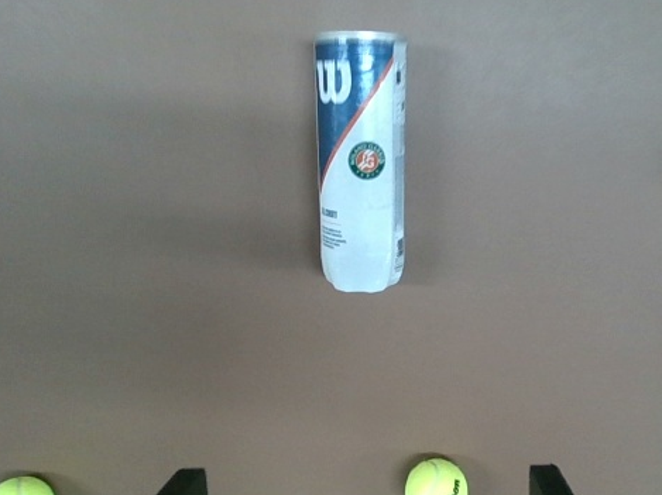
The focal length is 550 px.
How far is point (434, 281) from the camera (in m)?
0.54
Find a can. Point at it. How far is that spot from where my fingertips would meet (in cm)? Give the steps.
Where the fingertips would meet: pixel (369, 474), depth ≈ 16.4 cm
Can: pixel (362, 160), depth ≈ 43.5 cm
Forward = object depth - fingertip depth = 43.5 - 16.4 = 27.1 cm
Right of the fingertips ≈ -2.4 cm
Down from the fingertips ≈ -15.2 cm
Straight-line distance = √(forward² + right² + down²) = √(27.1² + (-2.4)² + (-15.2)²) = 31.2 cm
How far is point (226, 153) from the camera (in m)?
0.50
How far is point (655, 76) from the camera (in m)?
0.48
